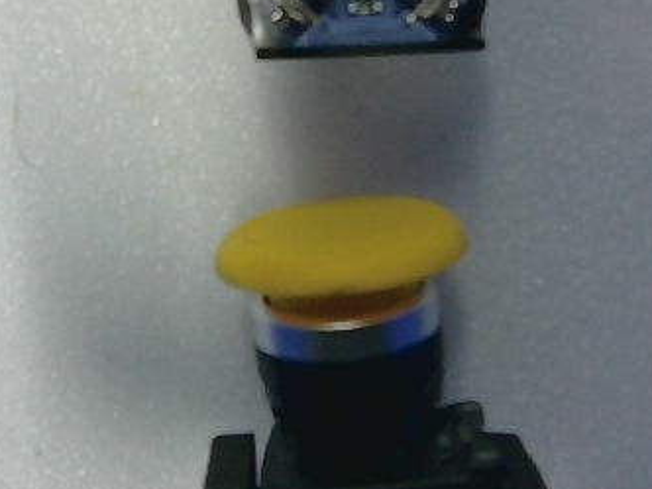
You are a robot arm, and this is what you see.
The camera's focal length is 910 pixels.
Q1. Checking: how far is the spot at x=515, y=187 from my camera right now?
A1. around 0.159 m

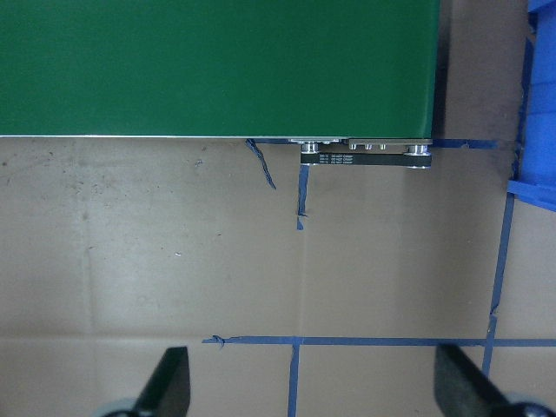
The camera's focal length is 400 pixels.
Q2. Checking: how far is the spot at x=344, y=272 from my camera right now?
A2. around 0.474 m

